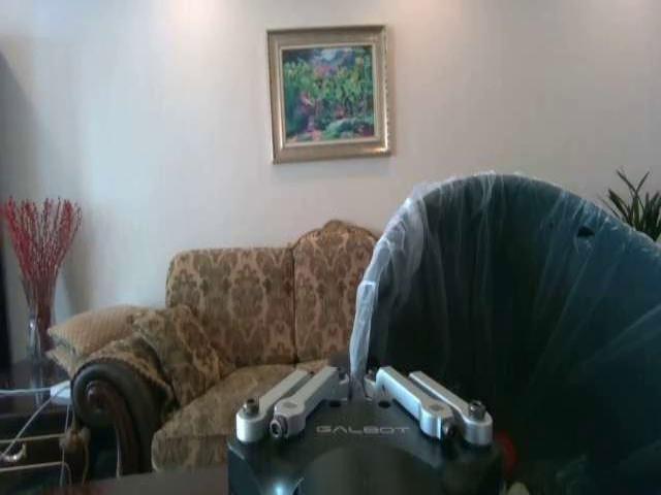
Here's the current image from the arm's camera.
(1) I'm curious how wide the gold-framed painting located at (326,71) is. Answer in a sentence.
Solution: The gold-framed painting located at (326,71) is approximately 2.5 feet in width.
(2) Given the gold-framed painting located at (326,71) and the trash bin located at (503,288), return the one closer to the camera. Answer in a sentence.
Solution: Out of the gold-framed painting located at (326,71) and the trash bin located at (503,288), closest to the camera is the trash bin.
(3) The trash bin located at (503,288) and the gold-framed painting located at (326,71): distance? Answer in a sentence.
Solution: The gold-framed painting located at (326,71) lies at a distance from the trash bin located at (503,288) of about 7.1 feet.
